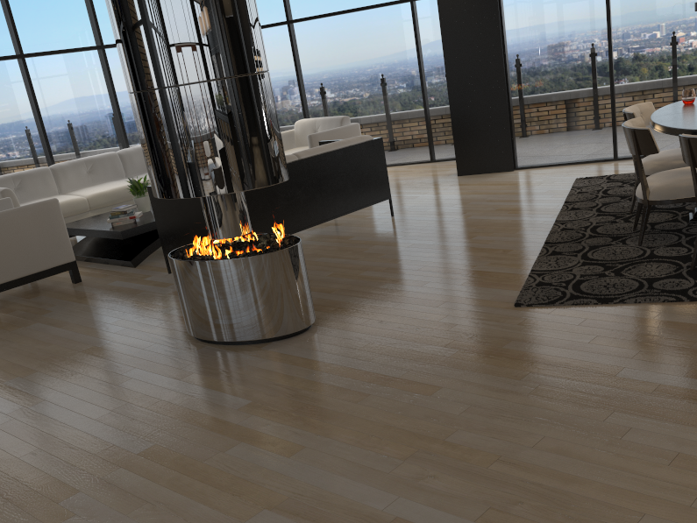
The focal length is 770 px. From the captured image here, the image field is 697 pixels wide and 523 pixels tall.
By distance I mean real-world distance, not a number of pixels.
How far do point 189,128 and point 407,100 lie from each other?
647 centimetres

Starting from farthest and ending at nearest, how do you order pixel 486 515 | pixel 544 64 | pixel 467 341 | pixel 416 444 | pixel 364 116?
pixel 364 116 > pixel 544 64 > pixel 467 341 > pixel 416 444 > pixel 486 515

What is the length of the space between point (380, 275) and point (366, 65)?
5562 millimetres

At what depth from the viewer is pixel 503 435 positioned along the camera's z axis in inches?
118

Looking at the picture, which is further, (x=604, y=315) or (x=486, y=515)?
(x=604, y=315)

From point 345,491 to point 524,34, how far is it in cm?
677

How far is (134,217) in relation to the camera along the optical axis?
7.25 meters

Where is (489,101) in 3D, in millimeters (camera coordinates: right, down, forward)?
(1560, -1762, 8638)

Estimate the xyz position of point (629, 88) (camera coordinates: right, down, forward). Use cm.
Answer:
(295, -182, 817)

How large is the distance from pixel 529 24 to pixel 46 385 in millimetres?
6261

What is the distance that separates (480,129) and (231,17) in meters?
5.12

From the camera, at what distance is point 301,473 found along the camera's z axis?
9.79 ft

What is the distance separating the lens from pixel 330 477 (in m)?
2.92

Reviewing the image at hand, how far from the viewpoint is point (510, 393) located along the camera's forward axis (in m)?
3.35

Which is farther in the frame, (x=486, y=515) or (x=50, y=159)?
(x=50, y=159)

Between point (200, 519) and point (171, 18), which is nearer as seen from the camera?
point (200, 519)

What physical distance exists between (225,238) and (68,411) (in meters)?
1.29

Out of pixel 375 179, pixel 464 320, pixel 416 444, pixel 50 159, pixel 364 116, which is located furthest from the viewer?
pixel 364 116

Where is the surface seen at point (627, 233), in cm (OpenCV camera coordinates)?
(199, -20, 548)

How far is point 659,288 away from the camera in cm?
429

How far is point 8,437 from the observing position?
12.5 ft

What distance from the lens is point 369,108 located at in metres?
10.5

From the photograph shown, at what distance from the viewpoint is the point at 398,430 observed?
3195 mm
